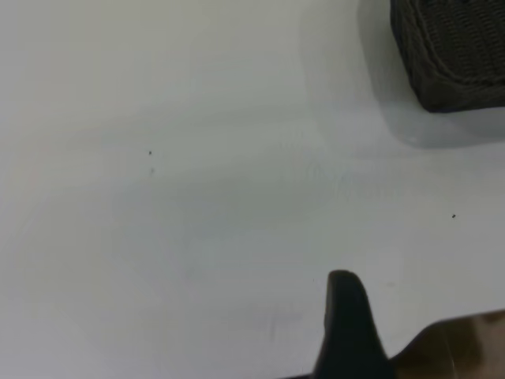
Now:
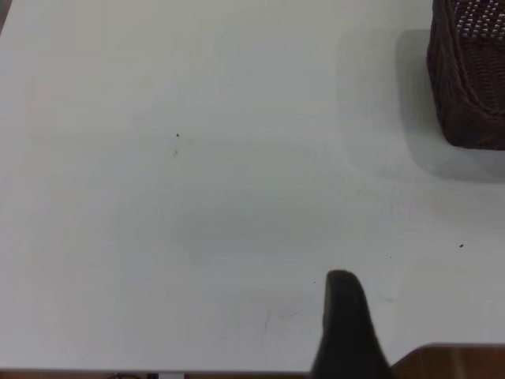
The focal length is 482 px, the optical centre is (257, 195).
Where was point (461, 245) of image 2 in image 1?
[453, 216]
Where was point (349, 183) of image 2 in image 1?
[332, 171]
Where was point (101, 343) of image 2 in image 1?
out of view
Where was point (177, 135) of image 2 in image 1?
[150, 151]
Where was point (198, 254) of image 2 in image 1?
[192, 272]
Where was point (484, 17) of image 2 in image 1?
out of view
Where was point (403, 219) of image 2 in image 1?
[391, 198]
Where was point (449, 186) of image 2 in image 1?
[432, 156]
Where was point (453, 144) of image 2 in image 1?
[431, 111]
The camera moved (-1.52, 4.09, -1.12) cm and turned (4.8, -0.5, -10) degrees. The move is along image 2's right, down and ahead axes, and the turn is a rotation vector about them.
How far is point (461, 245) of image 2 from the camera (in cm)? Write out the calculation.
Same point in image 1: (453, 216)
Lens distortion: small
Without the rotation = (453, 216) rotated by (-4.8, 0.5, 10) degrees = (450, 291)
Parallax in y = 291 - 245 = 46 px
Pixels from centre = 291 - 195 = 96 px
Depth = (focal length · move down - pixels from centre · move ahead) / parallax = (482 · 4.09 - 96 · (-1.12)) / 46 = (1971.38 - (-107.52)) / 46 = 2078.9 / 46 = 45.2 cm
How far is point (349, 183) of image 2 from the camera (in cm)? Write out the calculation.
Same point in image 1: (332, 171)
Lens distortion: small
Without the rotation = (332, 171) rotated by (-4.8, 0.5, 10) degrees = (336, 225)
Parallax in y = 225 - 183 = 42 px
Pixels from centre = 225 - 195 = 30 px
Depth = (focal length · move down - pixels from centre · move ahead) / parallax = (482 · 4.09 - 30 · (-1.12)) / 42 = (1971.38 - (-33.6)) / 42 = 2004.98 / 42 = 47.7 cm
